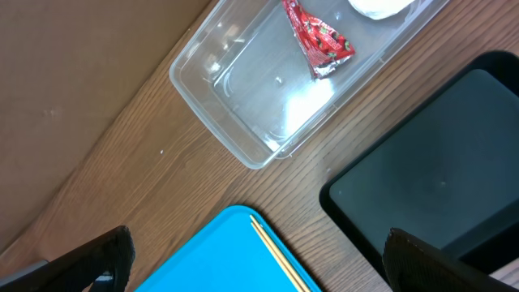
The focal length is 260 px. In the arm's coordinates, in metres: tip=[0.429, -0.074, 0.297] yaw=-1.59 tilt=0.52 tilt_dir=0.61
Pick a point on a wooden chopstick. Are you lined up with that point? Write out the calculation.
Wooden chopstick: at (265, 238)
Where the gripper would land: (324, 165)
Gap right in the picture ≈ -0.089 m
Gap up in the picture ≈ -0.119 m
Picture right, in the arm's axes = (cos(yaw), sin(yaw)) = (cos(-1.59), sin(-1.59)) = (-0.019, -1.000)
Picture up, in the arm's axes = (-sin(yaw), cos(yaw)) = (1.000, -0.019)
Move = gap right * picture right + gap up * picture up = -0.089 * (-0.019, -1.000) + (-0.119) * (1.000, -0.019) = (-0.117, 0.091) m
New position = tip + move = (0.429, -0.074) + (-0.117, 0.091) = (0.312, 0.017) m
Distance to move = sqrt((-0.117)^2 + 0.091^2) = 0.148 m
Lined up (within 0.02 m)? 0.148 >= 0.02, so no
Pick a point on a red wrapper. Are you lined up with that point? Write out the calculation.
Red wrapper: at (327, 48)
Where the gripper would land: (324, 165)
Gap right in the picture ≈ 0.004 m
Gap up in the picture ≈ 0.166 m
Picture right, in the arm's axes = (cos(yaw), sin(yaw)) = (cos(-1.59), sin(-1.59)) = (-0.019, -1.000)
Picture up, in the arm's axes = (-sin(yaw), cos(yaw)) = (1.000, -0.019)
Move = gap right * picture right + gap up * picture up = 0.004 * (-0.019, -1.000) + 0.166 * (1.000, -0.019) = (0.166, -0.007) m
New position = tip + move = (0.429, -0.074) + (0.166, -0.007) = (0.595, -0.081) m
Distance to move = sqrt(0.166^2 + (-0.007)^2) = 0.166 m
Lined up (within 0.02 m)? 0.166 >= 0.02, so no
